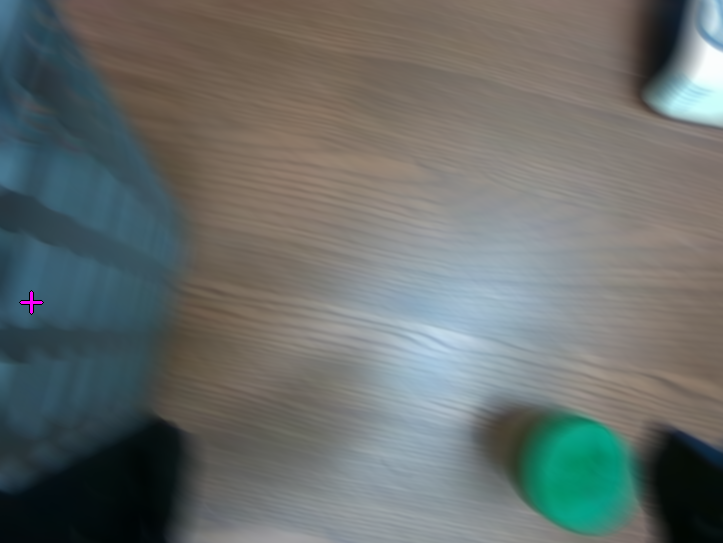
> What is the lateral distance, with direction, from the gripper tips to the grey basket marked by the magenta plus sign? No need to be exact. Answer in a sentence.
The sideways correction needed to align the end effector with the grey basket marked by the magenta plus sign is 115 mm left.
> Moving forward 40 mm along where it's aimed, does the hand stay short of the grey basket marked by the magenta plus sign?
yes
